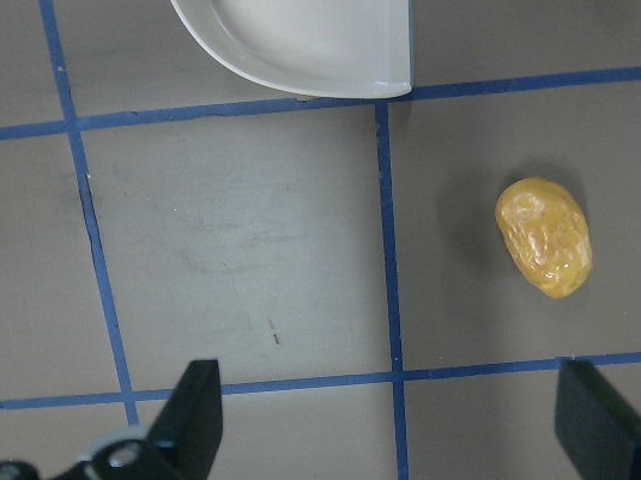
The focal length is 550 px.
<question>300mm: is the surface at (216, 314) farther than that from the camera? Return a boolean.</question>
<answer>true</answer>
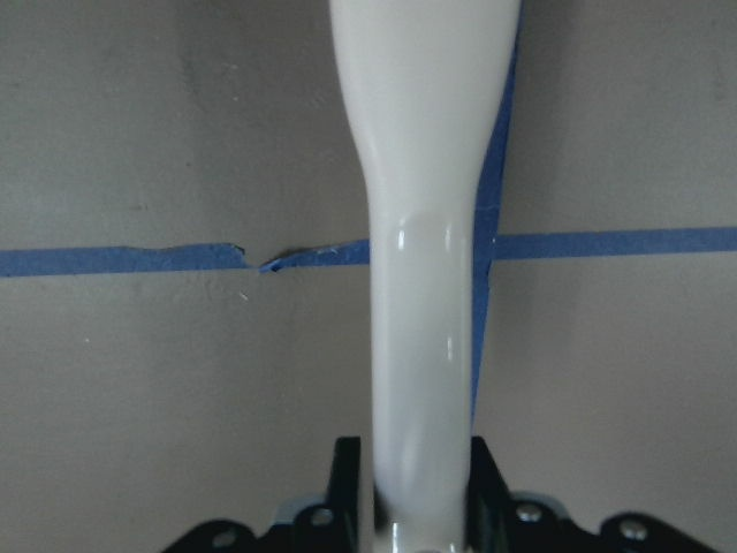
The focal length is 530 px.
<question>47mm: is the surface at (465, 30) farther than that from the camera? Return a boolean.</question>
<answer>true</answer>
